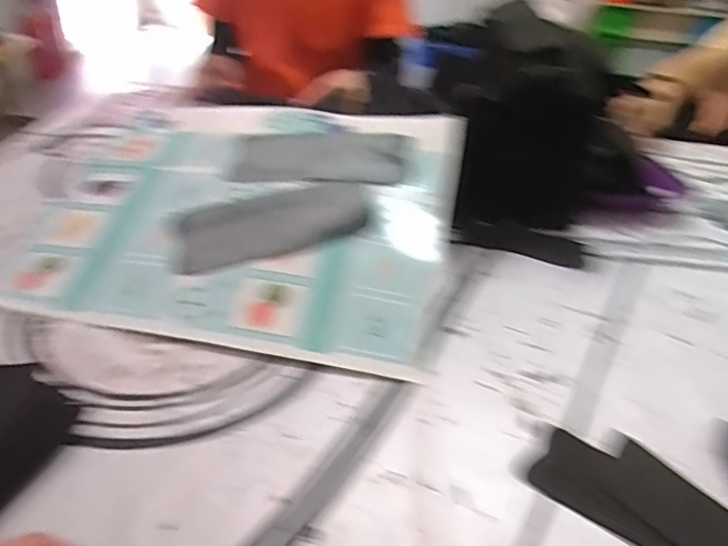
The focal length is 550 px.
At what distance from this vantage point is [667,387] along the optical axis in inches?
21.85

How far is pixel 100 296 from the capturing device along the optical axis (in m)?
0.59

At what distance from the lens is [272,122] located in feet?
2.49

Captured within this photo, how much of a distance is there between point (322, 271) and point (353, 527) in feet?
0.86

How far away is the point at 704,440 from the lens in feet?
1.66

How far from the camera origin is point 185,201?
0.66 meters

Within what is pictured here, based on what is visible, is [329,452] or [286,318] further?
[286,318]

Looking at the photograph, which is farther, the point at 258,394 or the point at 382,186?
the point at 382,186

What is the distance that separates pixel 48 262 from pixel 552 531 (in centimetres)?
58.9

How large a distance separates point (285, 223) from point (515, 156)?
0.33 meters

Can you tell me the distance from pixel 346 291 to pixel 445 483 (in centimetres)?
21.3

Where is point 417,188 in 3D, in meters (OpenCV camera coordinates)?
(0.066, -0.104, 0.678)

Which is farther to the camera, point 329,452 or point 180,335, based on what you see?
point 180,335

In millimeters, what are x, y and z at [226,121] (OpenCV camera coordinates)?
(-193, -213, 775)

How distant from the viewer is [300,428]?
484 mm

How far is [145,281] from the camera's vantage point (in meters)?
0.60

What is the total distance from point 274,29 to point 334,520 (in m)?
1.19

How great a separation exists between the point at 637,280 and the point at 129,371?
609 mm

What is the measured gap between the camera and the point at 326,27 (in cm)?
130.7

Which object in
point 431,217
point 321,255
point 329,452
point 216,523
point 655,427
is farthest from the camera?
point 431,217

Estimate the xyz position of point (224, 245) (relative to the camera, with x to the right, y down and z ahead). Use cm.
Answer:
(-15.3, -3.1, 60.8)

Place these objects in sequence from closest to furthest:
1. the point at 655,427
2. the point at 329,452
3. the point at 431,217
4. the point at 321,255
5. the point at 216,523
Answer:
the point at 216,523 → the point at 329,452 → the point at 655,427 → the point at 321,255 → the point at 431,217

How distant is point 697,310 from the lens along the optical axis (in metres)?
0.67
